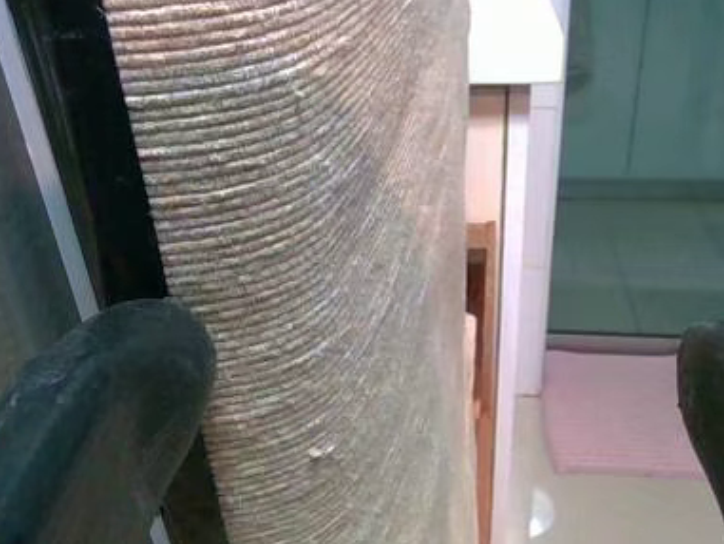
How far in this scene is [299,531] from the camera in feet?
0.429

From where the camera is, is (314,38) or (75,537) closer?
(75,537)

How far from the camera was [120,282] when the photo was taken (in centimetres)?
10.7

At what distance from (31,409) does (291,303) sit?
0.049 meters

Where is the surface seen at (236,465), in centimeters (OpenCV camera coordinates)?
(-2.0, 3.0, 12.1)

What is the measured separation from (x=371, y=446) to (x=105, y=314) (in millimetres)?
62

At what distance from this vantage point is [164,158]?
0.096 meters

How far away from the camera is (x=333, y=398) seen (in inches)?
4.87

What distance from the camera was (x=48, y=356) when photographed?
78 mm

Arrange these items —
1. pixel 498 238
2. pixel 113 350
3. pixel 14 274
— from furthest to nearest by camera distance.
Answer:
1. pixel 498 238
2. pixel 14 274
3. pixel 113 350

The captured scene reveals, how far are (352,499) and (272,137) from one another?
0.068 metres

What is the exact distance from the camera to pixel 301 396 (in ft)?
0.391

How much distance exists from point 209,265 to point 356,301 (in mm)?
28

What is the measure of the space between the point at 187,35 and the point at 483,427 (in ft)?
2.256

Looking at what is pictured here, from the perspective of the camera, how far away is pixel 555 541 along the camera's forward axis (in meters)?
1.010

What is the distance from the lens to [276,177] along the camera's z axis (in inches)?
3.99

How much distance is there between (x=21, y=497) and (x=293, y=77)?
59 mm

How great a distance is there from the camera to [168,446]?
0.290 feet

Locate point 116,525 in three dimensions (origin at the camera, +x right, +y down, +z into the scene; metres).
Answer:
(-0.024, 0.024, 0.074)

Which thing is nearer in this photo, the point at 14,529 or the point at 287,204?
the point at 14,529

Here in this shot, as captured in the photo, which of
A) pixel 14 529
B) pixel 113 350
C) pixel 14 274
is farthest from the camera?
pixel 14 274

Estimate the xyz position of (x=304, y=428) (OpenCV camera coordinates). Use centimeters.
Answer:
(-0.9, 2.5, 12.2)

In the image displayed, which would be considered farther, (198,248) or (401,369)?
(401,369)
